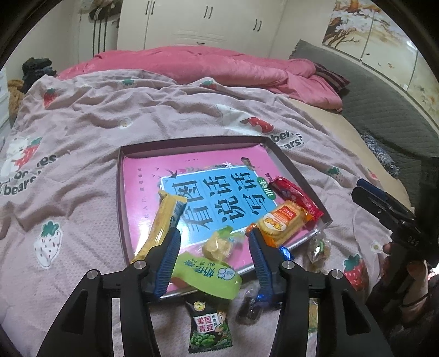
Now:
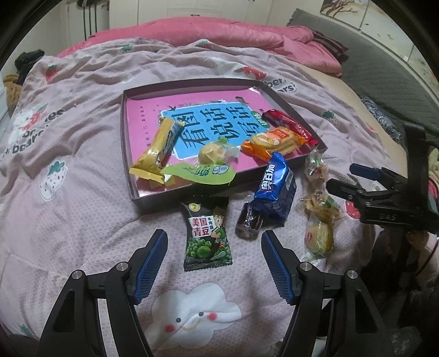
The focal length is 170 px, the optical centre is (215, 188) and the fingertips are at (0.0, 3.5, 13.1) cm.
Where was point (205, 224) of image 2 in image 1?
[209, 322]
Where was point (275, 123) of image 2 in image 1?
[281, 193]
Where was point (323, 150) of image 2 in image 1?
[327, 223]
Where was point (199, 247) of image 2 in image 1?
[203, 340]
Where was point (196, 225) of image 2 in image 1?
[201, 323]
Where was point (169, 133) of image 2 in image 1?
[171, 220]
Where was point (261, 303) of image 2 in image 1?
out of view
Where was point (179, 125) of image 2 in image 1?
[181, 204]
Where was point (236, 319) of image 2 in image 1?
out of view
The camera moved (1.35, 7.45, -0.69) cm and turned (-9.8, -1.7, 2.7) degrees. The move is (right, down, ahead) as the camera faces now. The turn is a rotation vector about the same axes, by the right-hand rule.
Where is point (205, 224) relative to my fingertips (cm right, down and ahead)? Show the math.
Same point in image 1: (209, 322)
Lens distortion: too large to triangulate
Depth ≈ 15.7 cm
Right of the camera = (x − centre x) × depth / focal length = (205 − 215) × 15.7 / 170 = -0.9 cm
Down from the camera = (y − centre y) × depth / focal length = (224 − 188) × 15.7 / 170 = 3.3 cm
Offset = (right, down, depth) − fingertips = (-0.9, 3.3, 15.7) − (0.0, 3.5, 13.1) = (-0.9, -0.2, 2.6) cm
Between the fingers? no
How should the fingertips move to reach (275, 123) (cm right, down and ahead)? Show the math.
Same point in image 1: (281, 193)
Lens distortion: too large to triangulate
Depth ≈ 28.4 cm
Right of the camera ≈ 11.0 cm
Down from the camera ≈ -11.9 cm
Offset = (right, down, depth) − fingertips = (11.0, -11.9, 28.4) − (0.0, 3.5, 13.1) = (11.0, -15.4, 15.3) cm
Between the fingers? no
